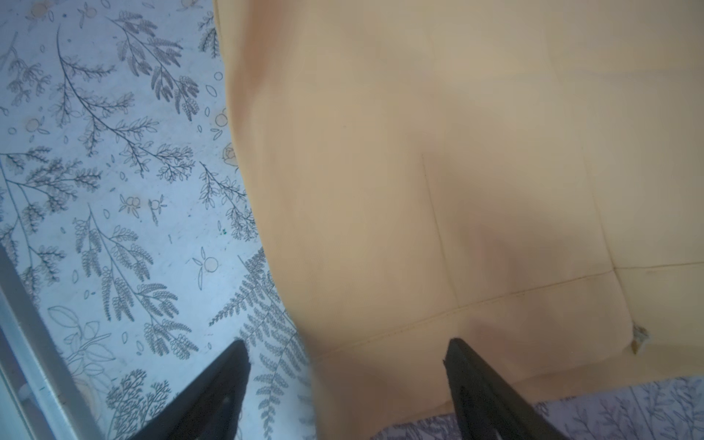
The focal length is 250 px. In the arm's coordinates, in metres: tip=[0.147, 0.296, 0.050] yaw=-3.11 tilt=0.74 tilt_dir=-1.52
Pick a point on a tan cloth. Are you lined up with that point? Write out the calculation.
Tan cloth: pixel (470, 147)
Where the gripper would land if it went straight down: (349, 337)
Error right in the image ≈ 0.070 m
Error up in the image ≈ 0.099 m
Image right, in the arm's axes = (cos(yaw), sin(yaw)) = (cos(-3.11), sin(-3.11)) = (-1.000, -0.032)
Image up, in the arm's axes = (-sin(yaw), cos(yaw)) = (0.032, -1.000)
Move = error right × image right + error up × image up = 0.070 × (-1.000, -0.032) + 0.099 × (0.032, -1.000) = (-0.067, -0.101) m
Target = tip + move = (0.147, 0.296) + (-0.067, -0.101) = (0.080, 0.195) m
Length of the move = √((-0.067)² + (-0.101)²) = 0.121 m
Lined up (within 0.02 m)? 0.121 ≥ 0.02, so no
